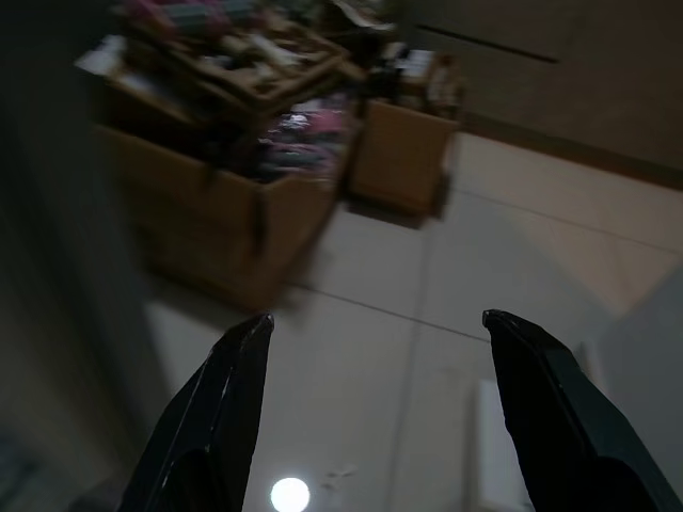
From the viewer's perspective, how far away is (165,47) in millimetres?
833

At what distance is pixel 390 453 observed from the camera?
855 millimetres

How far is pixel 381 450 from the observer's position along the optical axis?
2.811 feet

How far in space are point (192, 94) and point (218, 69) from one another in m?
0.071

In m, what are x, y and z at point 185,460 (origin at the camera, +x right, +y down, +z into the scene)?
(-0.024, 0.033, 0.067)

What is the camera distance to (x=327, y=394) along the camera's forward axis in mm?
917

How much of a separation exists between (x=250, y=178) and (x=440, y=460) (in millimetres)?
674

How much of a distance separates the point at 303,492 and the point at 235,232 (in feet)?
1.637

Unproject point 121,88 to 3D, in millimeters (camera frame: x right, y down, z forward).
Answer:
(-426, -311, 830)

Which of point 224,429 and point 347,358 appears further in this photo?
point 347,358

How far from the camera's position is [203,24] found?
34.68 inches

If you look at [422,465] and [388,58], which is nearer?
[422,465]

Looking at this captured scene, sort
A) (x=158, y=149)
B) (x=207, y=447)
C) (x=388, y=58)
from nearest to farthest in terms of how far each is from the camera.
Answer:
(x=207, y=447)
(x=158, y=149)
(x=388, y=58)

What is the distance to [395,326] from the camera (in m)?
1.071

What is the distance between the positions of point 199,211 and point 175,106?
21.7 cm

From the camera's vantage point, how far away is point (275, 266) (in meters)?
0.977

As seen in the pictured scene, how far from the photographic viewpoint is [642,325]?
0.850 m

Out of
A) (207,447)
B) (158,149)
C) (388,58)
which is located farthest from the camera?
(388,58)

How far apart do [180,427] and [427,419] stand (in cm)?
92.9

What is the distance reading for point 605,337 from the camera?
955 mm

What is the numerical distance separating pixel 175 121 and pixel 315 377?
0.599 meters

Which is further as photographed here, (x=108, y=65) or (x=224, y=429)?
(x=108, y=65)

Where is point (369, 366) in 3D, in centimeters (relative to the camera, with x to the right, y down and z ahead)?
(6.3, 26.5, 98.0)
